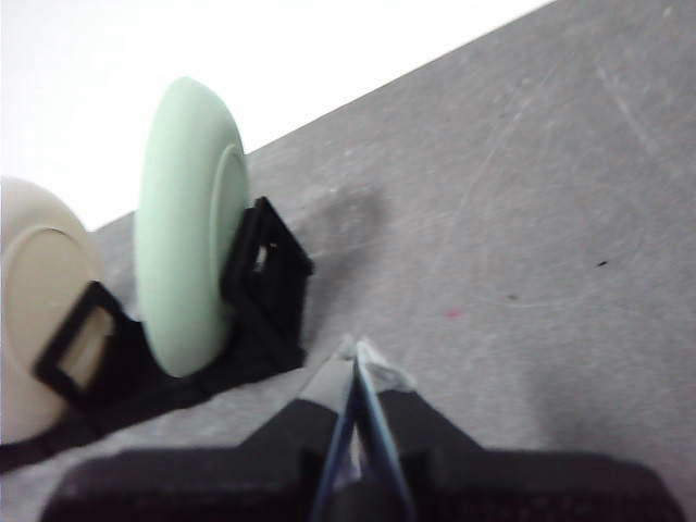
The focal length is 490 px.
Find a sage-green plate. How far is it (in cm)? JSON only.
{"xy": [194, 190], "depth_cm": 24.8}
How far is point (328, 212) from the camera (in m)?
0.495
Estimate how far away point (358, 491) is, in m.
0.110
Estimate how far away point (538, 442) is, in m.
0.220
